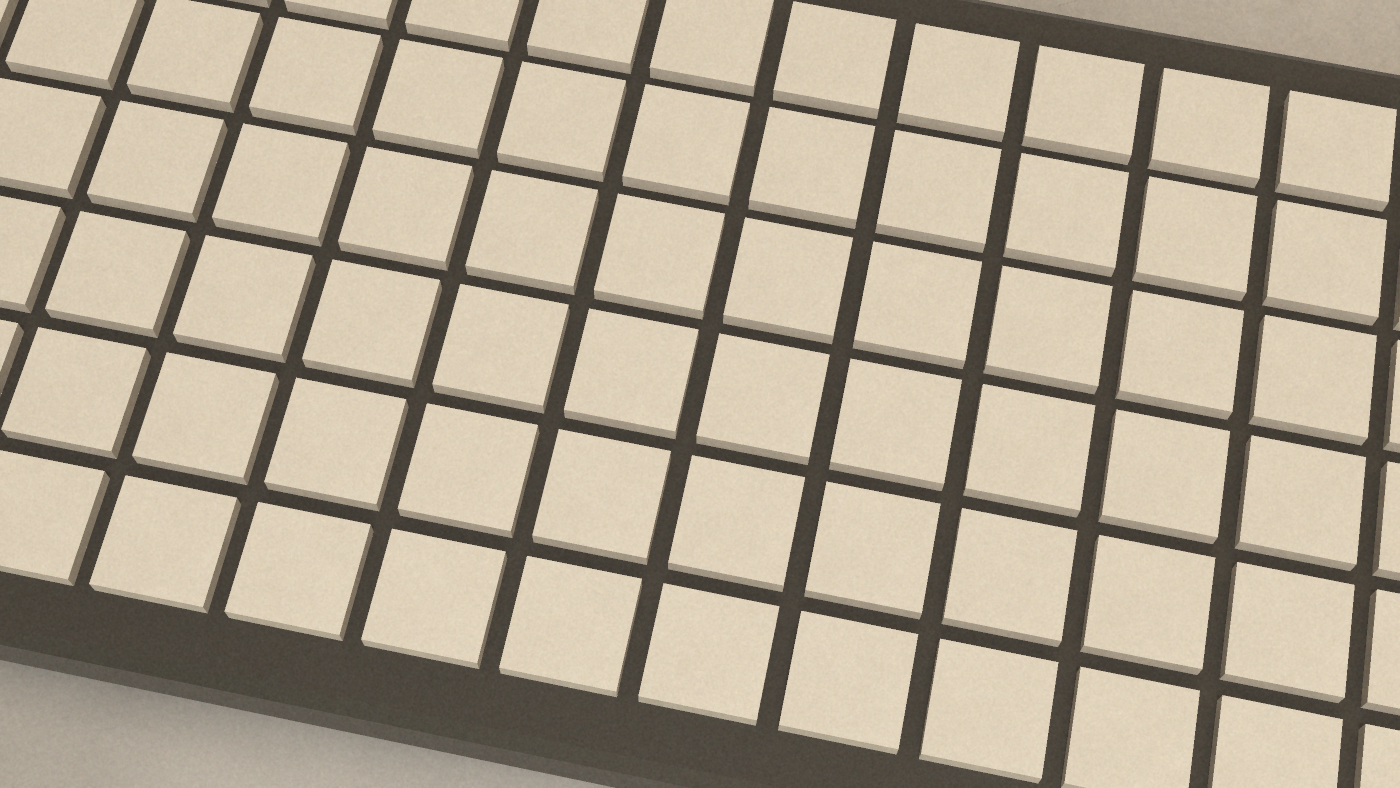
Please tell me the depth of pixel (176, 430) as seen from the camera. In meters, please. Answer in JSON.

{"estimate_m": 0.292}

What's the camera's distance to pixel (651, 279), in meters? Answer in JSON.

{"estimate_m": 0.301}

Estimate the distance from the camera to pixel (395, 149). In meters, please. Answer in JSON.

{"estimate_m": 0.313}

How much distance lies between pixel (395, 149) and pixel (176, 430), point to point, in meters? Answer in JSON.

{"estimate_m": 0.054}

camera to pixel (203, 110) distance pls
In meters, please. Answer in JSON.

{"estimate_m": 0.315}

